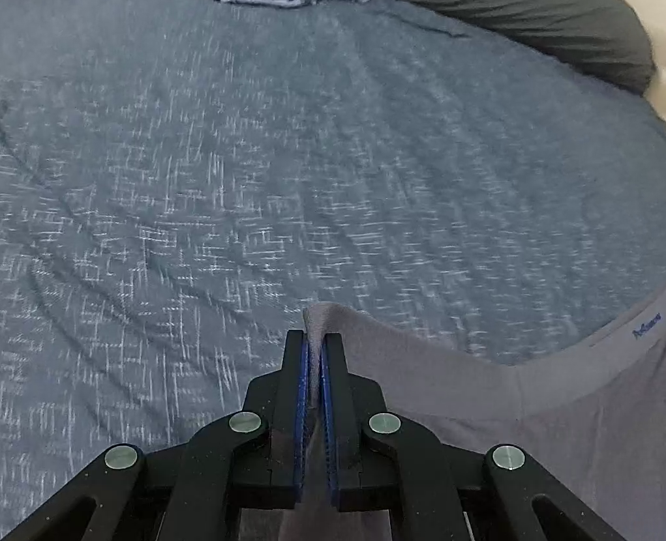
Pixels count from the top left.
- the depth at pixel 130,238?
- approximately 21.5 centimeters
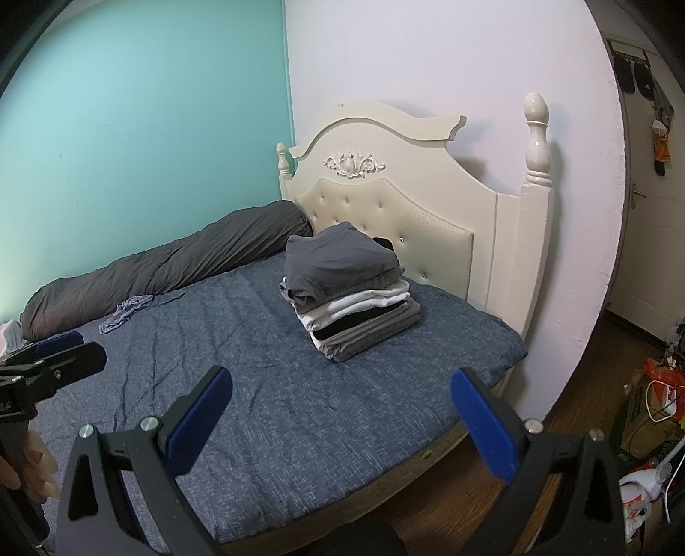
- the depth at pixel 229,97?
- approximately 112.7 centimeters
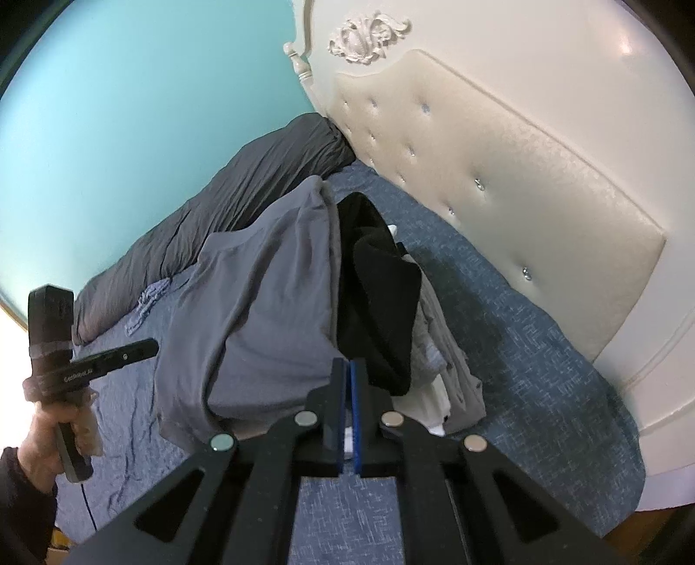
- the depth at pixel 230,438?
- approximately 7.0 centimeters
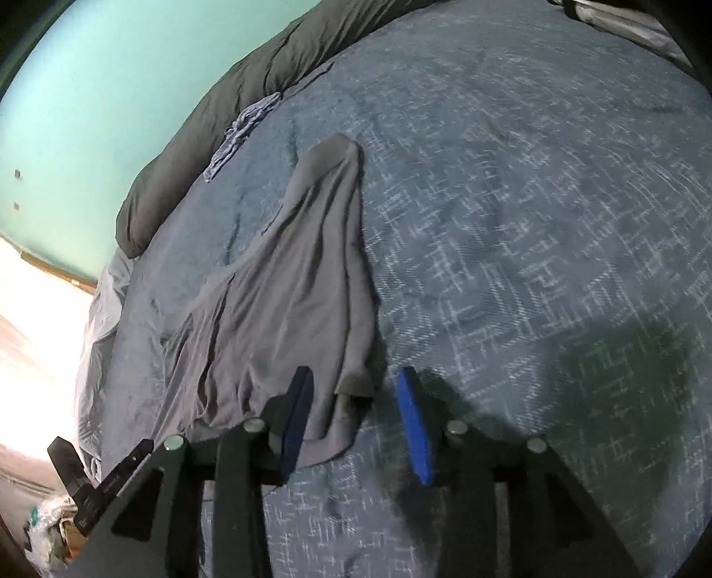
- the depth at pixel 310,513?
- approximately 12.6 centimeters
